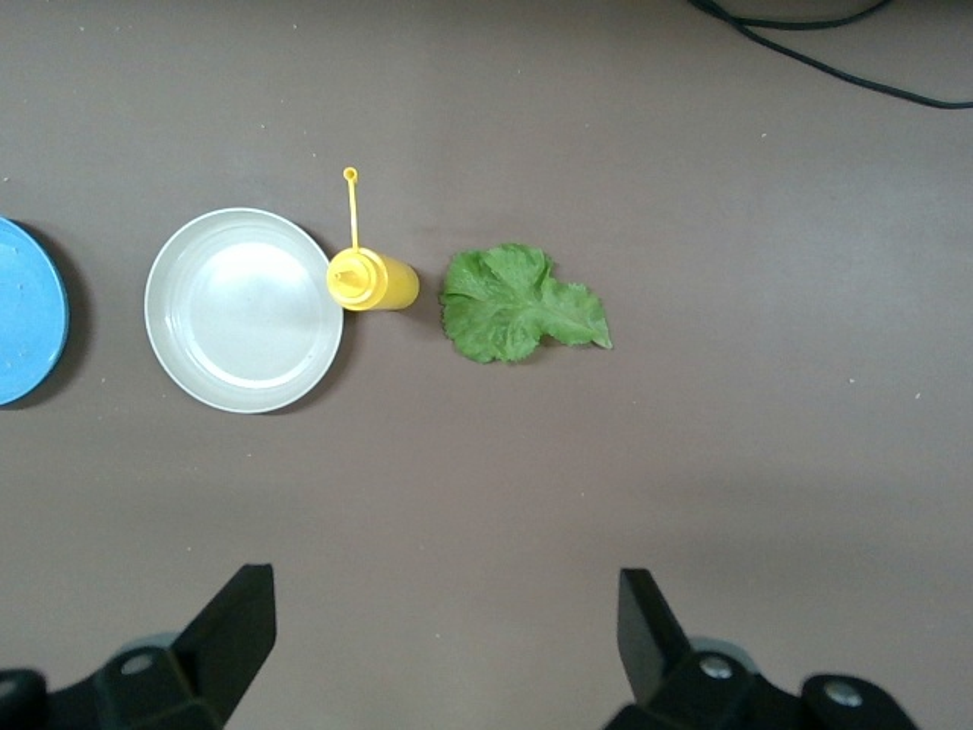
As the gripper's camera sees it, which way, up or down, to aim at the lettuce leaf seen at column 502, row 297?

Up.

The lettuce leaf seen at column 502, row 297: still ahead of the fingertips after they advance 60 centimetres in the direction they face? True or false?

False.

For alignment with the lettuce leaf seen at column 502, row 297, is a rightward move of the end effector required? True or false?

True.

